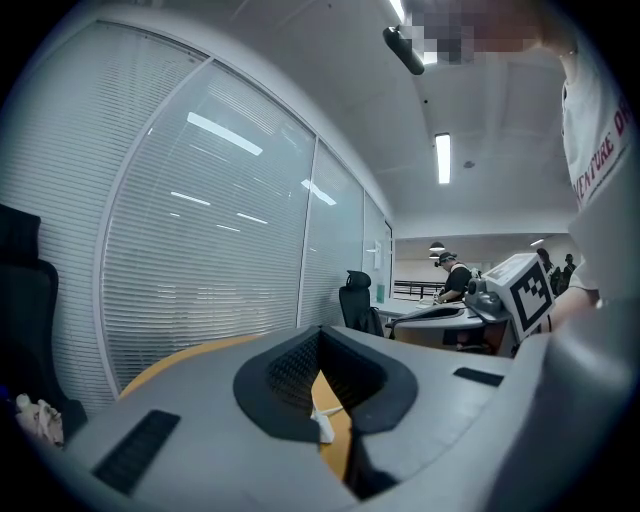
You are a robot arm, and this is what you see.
The distance between the lens and the spot at pixel (285, 241) is 38 in.
In this image, the spot at pixel (432, 198) is behind the spot at pixel (228, 155) by roughly 93 in.
The picture puts the spot at pixel (344, 163) at a depth of 61 in.
The distance between the lens and the spot at pixel (328, 336) is 4 in.
The spot at pixel (228, 155) and the spot at pixel (328, 336) sit about 37 in from each other.
The depth at the spot at pixel (442, 341) is 5 in.
The depth of the spot at pixel (309, 287) is 43 in.
